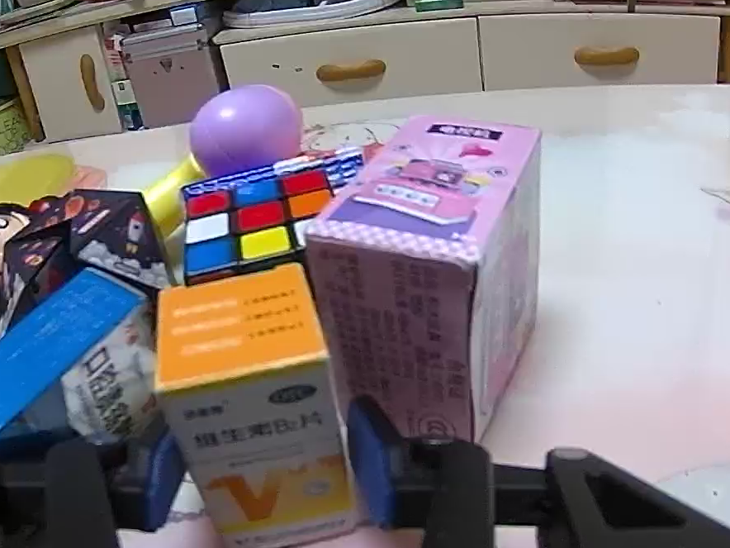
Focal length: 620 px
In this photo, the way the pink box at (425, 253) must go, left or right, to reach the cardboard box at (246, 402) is left.
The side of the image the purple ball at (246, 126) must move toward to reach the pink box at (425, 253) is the right.
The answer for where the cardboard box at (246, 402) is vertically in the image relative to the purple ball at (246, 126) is down.
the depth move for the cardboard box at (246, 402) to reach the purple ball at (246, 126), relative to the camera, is farther
